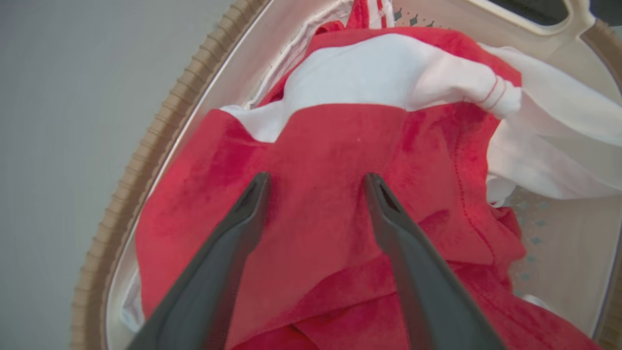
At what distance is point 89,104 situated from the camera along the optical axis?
223mm

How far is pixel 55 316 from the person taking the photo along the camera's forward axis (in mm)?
209

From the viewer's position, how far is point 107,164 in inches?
8.33

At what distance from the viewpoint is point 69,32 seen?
0.224 m

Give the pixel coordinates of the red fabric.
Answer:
(330, 146)

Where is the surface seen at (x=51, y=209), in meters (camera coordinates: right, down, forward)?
(-0.259, 0.023, 0.222)

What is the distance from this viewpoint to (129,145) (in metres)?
0.212

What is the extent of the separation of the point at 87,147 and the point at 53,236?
94 mm

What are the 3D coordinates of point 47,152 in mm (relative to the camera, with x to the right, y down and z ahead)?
(-275, -34, 232)

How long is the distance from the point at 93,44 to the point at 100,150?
0.109m

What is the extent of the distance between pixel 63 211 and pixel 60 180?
0.100 ft

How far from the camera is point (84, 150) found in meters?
0.218

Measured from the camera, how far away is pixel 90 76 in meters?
0.224

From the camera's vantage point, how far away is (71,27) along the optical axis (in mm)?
223

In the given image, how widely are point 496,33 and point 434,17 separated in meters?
0.038
